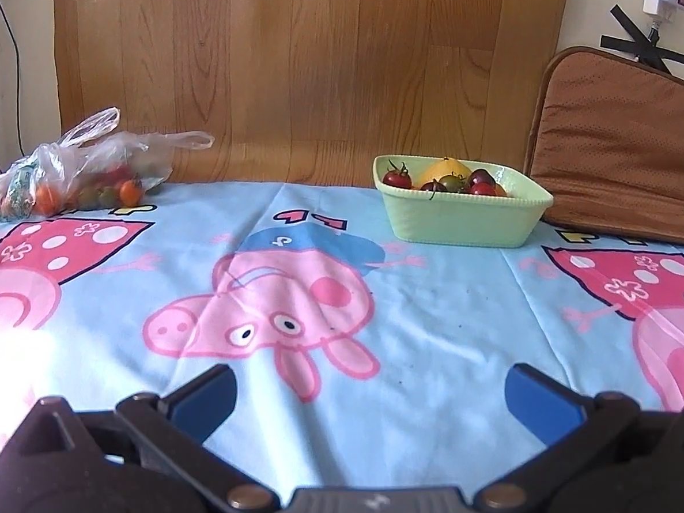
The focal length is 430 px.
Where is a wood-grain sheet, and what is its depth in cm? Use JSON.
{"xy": [308, 27], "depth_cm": 48.5}
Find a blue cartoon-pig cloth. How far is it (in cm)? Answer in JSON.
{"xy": [423, 309], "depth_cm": 29.8}
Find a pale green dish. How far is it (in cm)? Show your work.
Location: (461, 217)
Endpoints: (382, 196), (546, 209)
Apparent size = sqrt((546 - 382)^2 + (209 - 196)^2) = 165 px
Actual size ≈ 15.2 cm
Depth = focal length * actual size / apparent size = 430 * 15.2 / 165 = 39.6 cm
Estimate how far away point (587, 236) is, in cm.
44.8
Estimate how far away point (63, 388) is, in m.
0.195
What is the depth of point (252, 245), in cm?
36.7
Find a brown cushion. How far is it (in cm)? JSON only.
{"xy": [624, 149], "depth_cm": 54.2}
